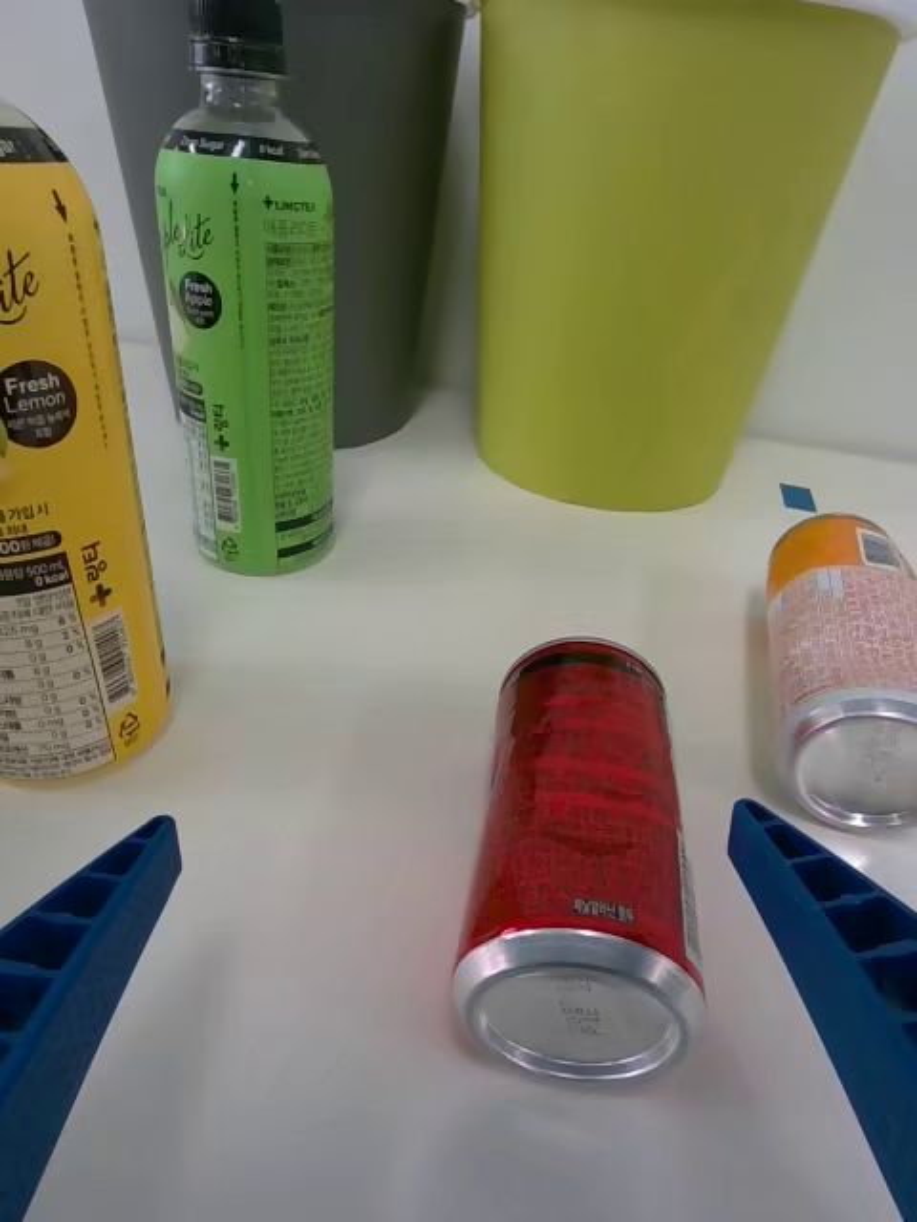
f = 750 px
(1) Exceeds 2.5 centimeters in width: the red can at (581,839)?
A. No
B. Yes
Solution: B
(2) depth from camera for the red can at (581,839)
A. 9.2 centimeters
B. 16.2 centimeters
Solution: B
